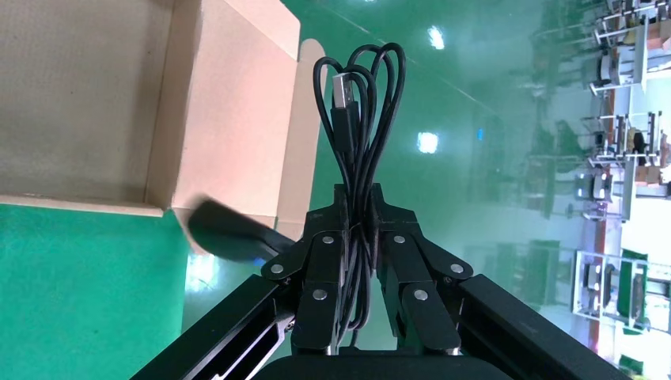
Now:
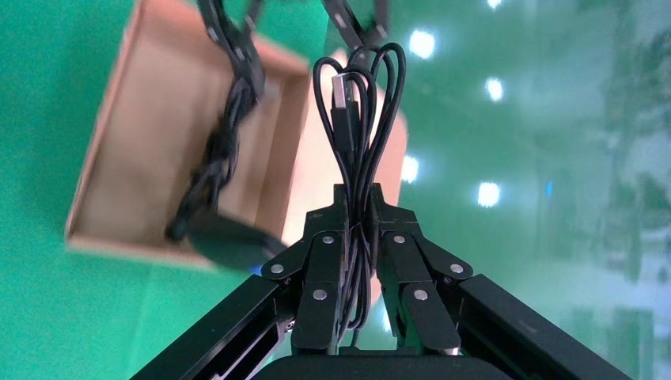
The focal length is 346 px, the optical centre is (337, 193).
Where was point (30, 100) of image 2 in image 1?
out of view
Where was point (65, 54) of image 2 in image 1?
out of view
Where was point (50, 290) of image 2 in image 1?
out of view
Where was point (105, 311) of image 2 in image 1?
out of view
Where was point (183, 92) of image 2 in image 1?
out of view
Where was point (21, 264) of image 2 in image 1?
out of view
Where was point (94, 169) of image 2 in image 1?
out of view
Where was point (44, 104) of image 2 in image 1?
out of view
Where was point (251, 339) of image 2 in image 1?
on the gripper
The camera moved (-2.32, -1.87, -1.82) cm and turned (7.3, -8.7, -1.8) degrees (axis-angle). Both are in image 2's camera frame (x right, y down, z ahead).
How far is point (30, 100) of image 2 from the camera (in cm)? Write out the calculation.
In image 1: out of view, so can't triangulate
Depth ≈ 29.8 cm
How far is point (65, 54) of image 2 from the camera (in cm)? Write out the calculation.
In image 1: out of view, so can't triangulate
Depth ≈ 31.2 cm
